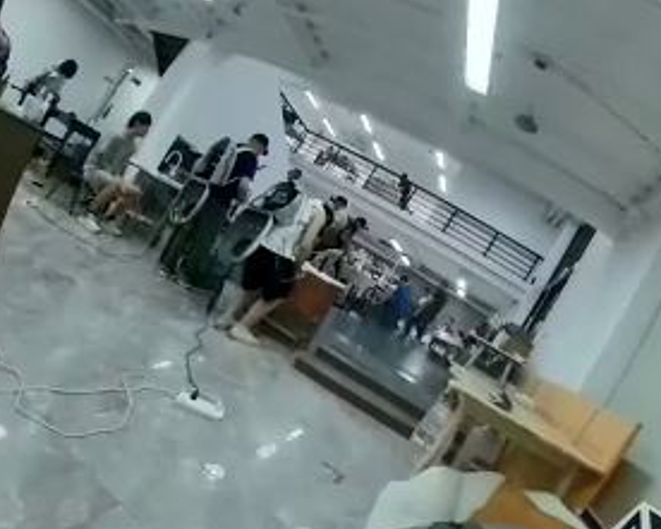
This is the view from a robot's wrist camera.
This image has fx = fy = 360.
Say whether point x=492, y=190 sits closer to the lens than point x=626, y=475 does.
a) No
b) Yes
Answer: a) No
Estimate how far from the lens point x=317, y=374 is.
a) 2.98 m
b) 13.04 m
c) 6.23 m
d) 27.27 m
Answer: a) 2.98 m
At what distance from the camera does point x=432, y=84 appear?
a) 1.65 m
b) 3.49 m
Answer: b) 3.49 m
